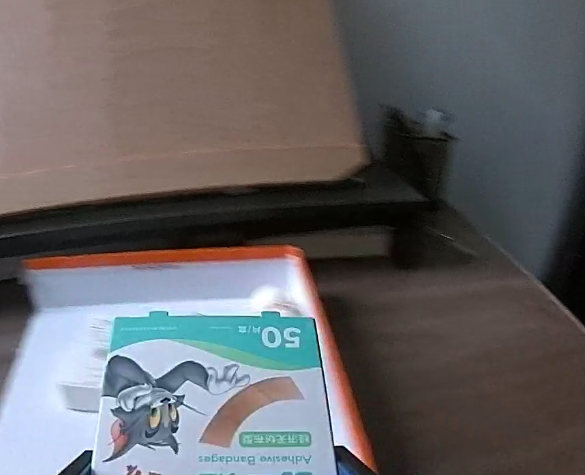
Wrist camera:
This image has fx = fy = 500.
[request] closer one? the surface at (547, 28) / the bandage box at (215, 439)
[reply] The bandage box at (215, 439)
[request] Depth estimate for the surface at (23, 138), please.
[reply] ~41.0 cm
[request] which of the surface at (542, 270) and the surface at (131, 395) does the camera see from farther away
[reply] The surface at (542, 270)
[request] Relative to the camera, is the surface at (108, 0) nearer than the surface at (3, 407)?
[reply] No
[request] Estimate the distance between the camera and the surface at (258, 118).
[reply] ~46.8 cm
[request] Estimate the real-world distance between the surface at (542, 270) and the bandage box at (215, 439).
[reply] ~90.8 cm
